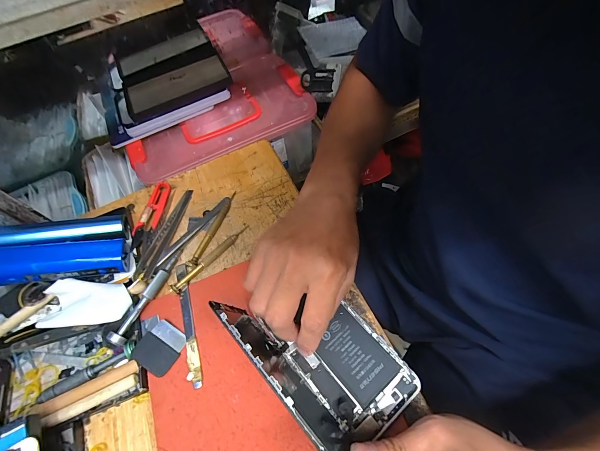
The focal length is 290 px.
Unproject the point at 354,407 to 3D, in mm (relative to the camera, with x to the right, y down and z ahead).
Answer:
(46, 155, 245)

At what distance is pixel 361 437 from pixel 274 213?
239mm

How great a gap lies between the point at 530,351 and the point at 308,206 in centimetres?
30.7

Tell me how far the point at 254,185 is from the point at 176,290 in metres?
0.159

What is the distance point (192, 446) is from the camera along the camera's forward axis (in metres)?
0.246

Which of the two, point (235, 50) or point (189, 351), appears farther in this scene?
point (235, 50)

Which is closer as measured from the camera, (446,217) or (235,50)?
(446,217)

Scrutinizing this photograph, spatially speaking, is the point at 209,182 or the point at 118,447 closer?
the point at 118,447

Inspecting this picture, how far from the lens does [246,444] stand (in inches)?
9.61

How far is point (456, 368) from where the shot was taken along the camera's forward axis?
37.0cm

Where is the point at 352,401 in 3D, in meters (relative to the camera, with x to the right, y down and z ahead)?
(0.045, 0.151, 0.248)

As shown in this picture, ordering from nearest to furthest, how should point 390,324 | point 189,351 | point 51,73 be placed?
point 189,351, point 390,324, point 51,73

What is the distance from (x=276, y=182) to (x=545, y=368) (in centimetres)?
38.0

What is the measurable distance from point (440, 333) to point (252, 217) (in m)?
0.311

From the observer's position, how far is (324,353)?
0.268m

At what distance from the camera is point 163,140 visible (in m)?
0.487

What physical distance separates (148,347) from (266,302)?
0.139m

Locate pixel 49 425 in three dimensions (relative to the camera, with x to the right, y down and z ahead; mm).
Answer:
(-221, 177, 255)

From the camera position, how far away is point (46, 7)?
0.724 feet

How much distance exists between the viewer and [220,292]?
307 mm

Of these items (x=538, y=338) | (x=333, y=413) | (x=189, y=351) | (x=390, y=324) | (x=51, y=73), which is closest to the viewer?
(x=333, y=413)

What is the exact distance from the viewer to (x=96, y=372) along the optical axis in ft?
0.904

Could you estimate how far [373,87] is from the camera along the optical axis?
1.152 feet
